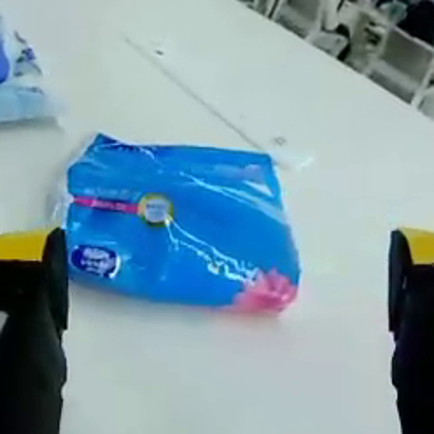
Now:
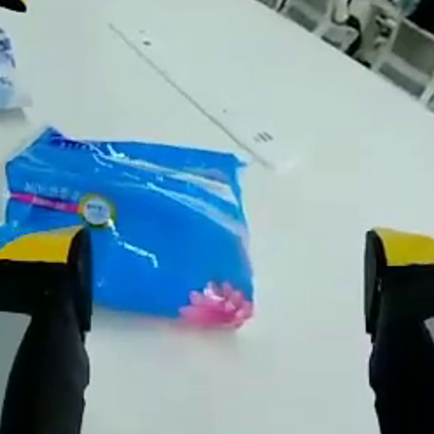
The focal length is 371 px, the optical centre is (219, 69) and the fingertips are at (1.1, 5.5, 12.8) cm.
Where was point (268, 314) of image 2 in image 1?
[308, 299]
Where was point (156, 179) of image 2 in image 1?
[208, 178]
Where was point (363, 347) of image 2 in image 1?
[388, 343]
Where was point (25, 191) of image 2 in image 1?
[85, 195]
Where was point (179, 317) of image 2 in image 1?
[231, 303]
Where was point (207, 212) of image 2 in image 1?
[257, 206]
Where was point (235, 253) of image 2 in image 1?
[283, 242]
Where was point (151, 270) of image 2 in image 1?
[208, 261]
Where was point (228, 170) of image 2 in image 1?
[267, 169]
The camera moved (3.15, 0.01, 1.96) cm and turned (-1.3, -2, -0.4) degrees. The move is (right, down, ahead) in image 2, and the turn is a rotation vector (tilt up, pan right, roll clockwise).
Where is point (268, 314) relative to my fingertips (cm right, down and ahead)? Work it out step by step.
Match in image 1: (308, 299)
Lens distortion: too large to triangulate
Depth ≈ 18.4 cm
Right of the camera ≈ 2.9 cm
Down from the camera ≈ 14.5 cm
Offset = (right, down, depth) - fingertips = (2.9, 14.5, 18.4) - (1.1, 5.5, 12.8) = (1.8, 9.0, 5.6) cm
Between the fingers? no
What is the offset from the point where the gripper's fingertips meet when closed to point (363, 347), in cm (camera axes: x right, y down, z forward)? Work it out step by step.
Match in image 1: (388, 343)
Lens distortion: too large to triangulate
Depth ≈ 17.3 cm
Right of the camera ≈ 9.1 cm
Down from the camera ≈ 17.6 cm
Offset = (right, down, depth) - fingertips = (9.1, 17.6, 17.3) - (1.1, 5.5, 12.8) = (8.0, 12.1, 4.5) cm
Between the fingers? no
